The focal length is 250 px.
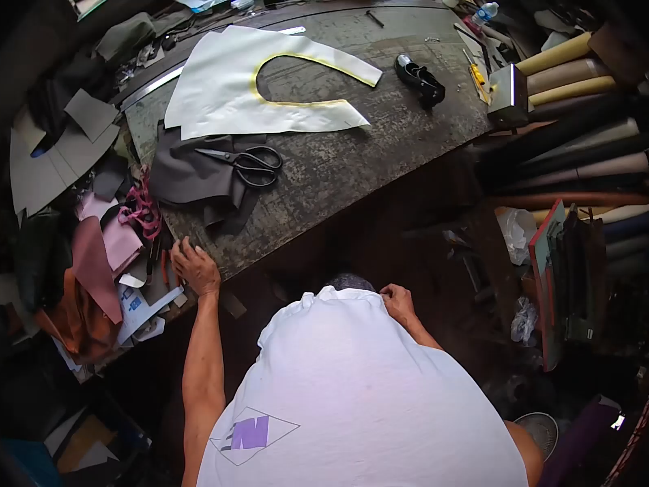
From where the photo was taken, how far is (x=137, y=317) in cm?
50.0

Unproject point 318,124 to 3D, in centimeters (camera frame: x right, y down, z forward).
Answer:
(-1.3, -30.3, 58.4)

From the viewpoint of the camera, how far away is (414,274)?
1.46 meters

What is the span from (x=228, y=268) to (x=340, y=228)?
80.0 centimetres

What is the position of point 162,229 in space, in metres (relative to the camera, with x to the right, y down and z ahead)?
(-0.395, -0.038, 0.519)

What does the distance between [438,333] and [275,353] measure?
1.64m

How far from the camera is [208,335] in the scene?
0.42 metres

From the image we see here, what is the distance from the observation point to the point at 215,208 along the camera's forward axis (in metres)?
0.54

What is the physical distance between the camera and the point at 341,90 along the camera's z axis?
1.989ft

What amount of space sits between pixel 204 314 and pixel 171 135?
0.46m

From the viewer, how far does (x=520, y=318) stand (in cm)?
95.2

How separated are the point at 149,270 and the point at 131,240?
90 mm

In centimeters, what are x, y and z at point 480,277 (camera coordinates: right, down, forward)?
(115.9, 23.7, 157.3)

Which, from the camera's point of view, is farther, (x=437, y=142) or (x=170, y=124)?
(x=437, y=142)

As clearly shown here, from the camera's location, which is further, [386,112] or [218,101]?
[386,112]

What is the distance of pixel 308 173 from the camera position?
594 millimetres

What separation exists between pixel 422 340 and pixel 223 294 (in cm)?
105.3

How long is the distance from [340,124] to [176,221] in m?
0.48

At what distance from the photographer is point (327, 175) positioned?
0.60 meters

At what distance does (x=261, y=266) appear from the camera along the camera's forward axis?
123.1 centimetres

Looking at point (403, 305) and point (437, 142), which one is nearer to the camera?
point (403, 305)
